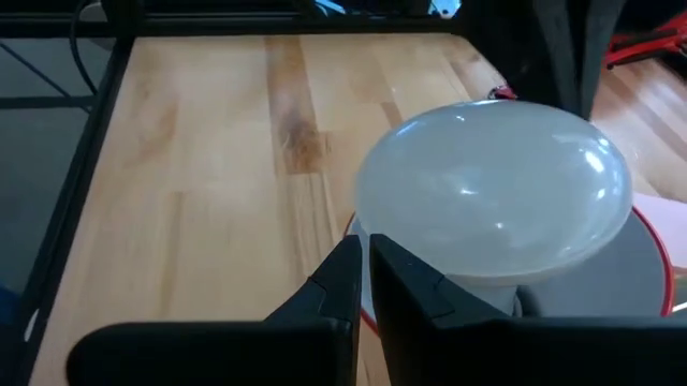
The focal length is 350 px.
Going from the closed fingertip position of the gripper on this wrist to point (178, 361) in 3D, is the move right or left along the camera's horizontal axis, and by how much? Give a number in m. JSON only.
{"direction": "left", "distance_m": 0.027}

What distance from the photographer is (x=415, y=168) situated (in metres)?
0.126

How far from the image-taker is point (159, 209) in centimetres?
28.6

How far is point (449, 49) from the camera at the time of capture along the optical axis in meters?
0.474

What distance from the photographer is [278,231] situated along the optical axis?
28.4 centimetres

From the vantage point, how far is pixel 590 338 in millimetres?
36

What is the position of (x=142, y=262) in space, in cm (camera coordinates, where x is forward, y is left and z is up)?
(25.8, 14.9, -5.1)

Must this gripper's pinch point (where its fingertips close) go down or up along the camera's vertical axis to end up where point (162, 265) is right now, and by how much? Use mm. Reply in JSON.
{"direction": "down", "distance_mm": 35}

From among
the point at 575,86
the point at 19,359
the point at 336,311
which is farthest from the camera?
the point at 19,359

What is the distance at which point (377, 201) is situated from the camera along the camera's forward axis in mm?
124

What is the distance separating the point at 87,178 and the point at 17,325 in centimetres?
12.1

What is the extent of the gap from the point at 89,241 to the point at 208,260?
9.2 centimetres

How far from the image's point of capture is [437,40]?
1.599ft

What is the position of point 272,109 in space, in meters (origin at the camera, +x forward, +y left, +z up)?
(0.370, 0.075, 0.088)

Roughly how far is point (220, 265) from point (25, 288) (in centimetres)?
12.9

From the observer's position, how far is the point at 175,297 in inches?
9.67

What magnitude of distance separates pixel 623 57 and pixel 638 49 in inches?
0.64

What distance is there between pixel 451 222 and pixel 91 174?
314 mm

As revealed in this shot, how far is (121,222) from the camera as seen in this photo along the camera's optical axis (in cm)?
27.5

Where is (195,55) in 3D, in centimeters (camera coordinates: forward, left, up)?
(41.4, 17.6, 16.5)

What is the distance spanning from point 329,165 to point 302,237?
80mm

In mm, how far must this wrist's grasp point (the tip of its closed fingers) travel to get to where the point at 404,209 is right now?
19

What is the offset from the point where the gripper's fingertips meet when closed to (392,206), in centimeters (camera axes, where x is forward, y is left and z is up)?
(1.2, -0.6, 1.4)

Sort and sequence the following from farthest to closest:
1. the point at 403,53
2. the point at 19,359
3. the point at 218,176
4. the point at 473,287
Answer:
the point at 403,53, the point at 218,176, the point at 19,359, the point at 473,287

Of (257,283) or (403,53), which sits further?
(403,53)

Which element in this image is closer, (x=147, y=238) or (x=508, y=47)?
(x=508, y=47)
